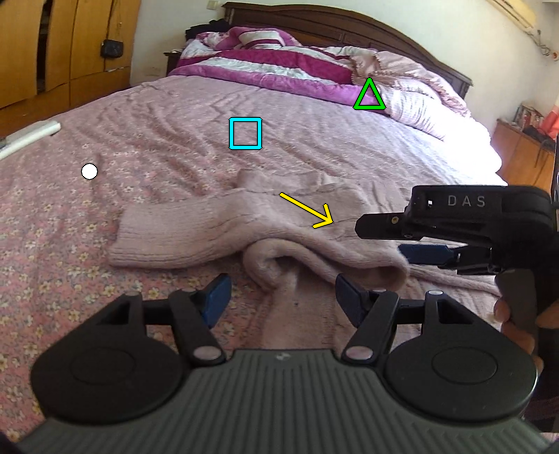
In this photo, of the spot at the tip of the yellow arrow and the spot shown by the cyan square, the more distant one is the spot shown by the cyan square.
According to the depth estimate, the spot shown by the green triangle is 41.5 inches from the camera.
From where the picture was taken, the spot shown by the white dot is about 9.7 inches away.
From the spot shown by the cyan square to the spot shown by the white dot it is 11.4 inches.
